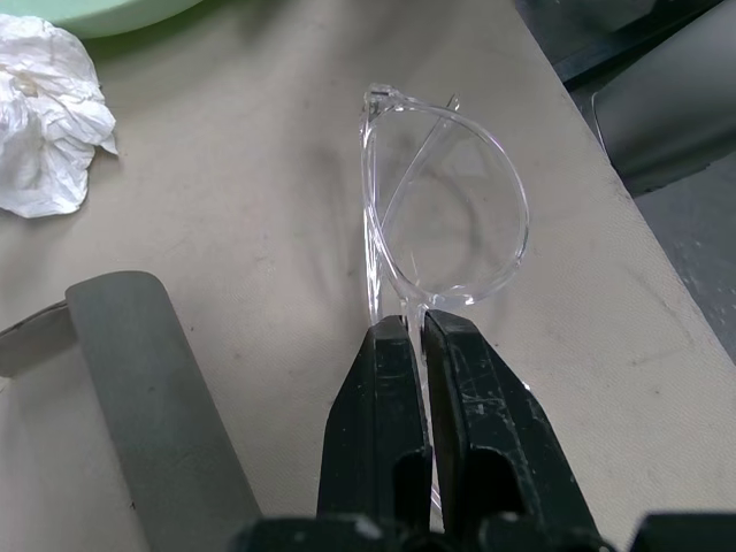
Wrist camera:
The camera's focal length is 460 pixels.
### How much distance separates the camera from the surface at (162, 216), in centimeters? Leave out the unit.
14.8

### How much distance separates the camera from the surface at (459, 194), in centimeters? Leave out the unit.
13.8

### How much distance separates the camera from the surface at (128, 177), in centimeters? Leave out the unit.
15.3

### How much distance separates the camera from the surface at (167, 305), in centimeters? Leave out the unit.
12.8

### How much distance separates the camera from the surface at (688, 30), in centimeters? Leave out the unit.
29.5

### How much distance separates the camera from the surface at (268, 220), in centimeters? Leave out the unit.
14.3

